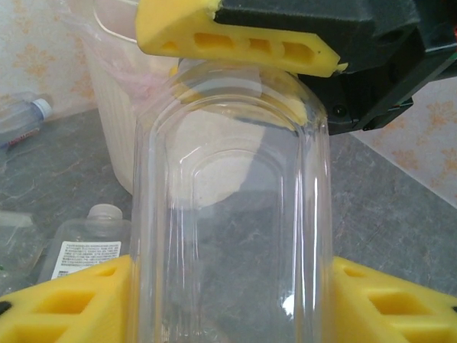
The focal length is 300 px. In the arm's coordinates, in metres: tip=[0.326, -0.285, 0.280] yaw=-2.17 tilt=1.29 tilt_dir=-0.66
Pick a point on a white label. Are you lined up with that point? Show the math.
White label: at (78, 256)
Spot straight below the gripper: (228, 272)
Gap right in the picture: about -0.118 m
Gap up in the picture: about 0.114 m
Picture right, in the arm's axes = (cos(yaw), sin(yaw)) = (cos(-2.17), sin(-2.17)) = (-0.564, -0.826)
Picture up, in the arm's axes = (-sin(yaw), cos(yaw)) = (0.826, -0.564)
Move = gap right * picture right + gap up * picture up = -0.118 * (-0.564, -0.826) + 0.114 * (0.826, -0.564) = (0.161, 0.033) m
Target = tip + move = (0.326, -0.285) + (0.161, 0.033) = (0.487, -0.252) m
Length of the move = sqrt(0.161^2 + 0.033^2) = 0.164 m
Lined up (within 0.02 m)? 0.164 >= 0.02, so no
